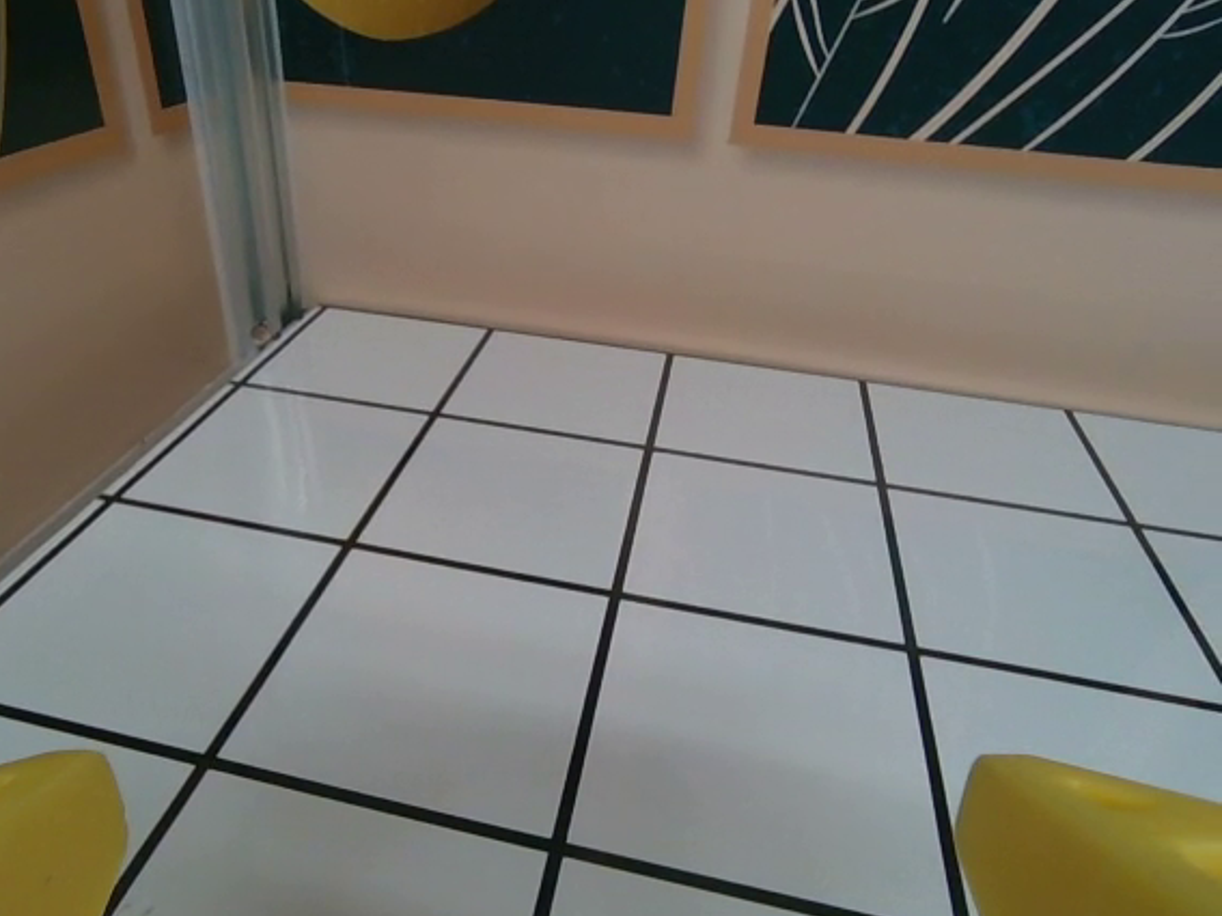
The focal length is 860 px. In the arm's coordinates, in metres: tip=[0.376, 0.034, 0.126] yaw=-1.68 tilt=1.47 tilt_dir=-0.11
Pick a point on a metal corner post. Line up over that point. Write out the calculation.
Metal corner post: at (246, 143)
Where the gripper would land: below the image
Offset right in the image ~ -0.156 m
Offset up in the image ~ 0.422 m
Image right, in the arm's axes = (cos(yaw), sin(yaw)) = (cos(-1.68), sin(-1.68)) = (-0.109, -0.994)
Image up, in the arm's axes = (-sin(yaw), cos(yaw)) = (0.994, -0.109)
Move = offset right * image right + offset up * image up = -0.156 * (-0.109, -0.994) + 0.422 * (0.994, -0.109) = (0.436, 0.109) m
Goal = tip + move = (0.376, 0.034) + (0.436, 0.109) = (0.812, 0.143) m
Distance to move = sqrt(0.436**2 + 0.109**2) = 0.449 m
Lined up before the move (within 0.02 m)? 0.449 >= 0.02, so no
